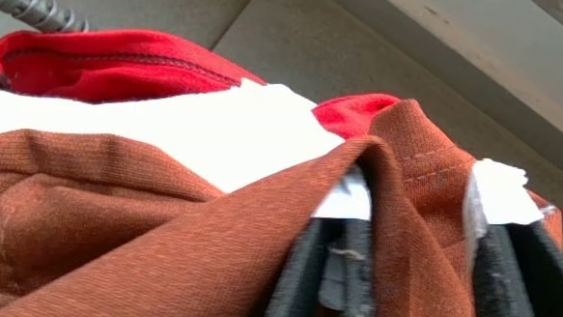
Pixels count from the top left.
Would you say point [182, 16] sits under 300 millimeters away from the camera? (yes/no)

no

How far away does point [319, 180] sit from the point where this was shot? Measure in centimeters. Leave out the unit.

10.9

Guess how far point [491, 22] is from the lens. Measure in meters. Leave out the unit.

0.461

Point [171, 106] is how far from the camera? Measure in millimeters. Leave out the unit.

181

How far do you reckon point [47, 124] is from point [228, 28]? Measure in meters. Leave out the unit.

0.449

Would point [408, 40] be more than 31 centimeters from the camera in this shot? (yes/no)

yes

